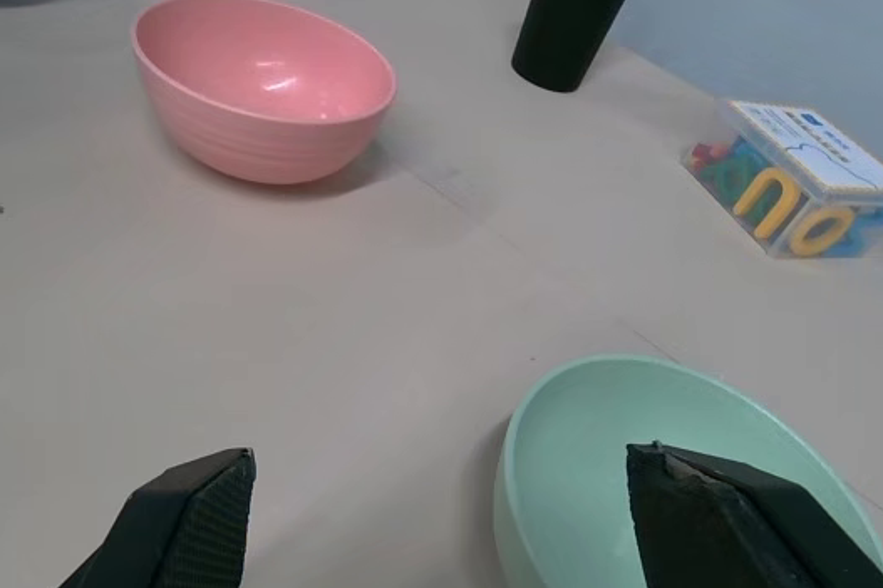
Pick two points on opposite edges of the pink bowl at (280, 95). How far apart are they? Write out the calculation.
True size: about 11.0 cm
Endpoints: (140, 60), (379, 120)
Apparent size = sqrt((379 - 140)^2 + (120 - 60)^2) = 246 px
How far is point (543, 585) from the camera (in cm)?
18.5
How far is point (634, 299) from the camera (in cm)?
37.1
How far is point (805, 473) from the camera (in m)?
0.24
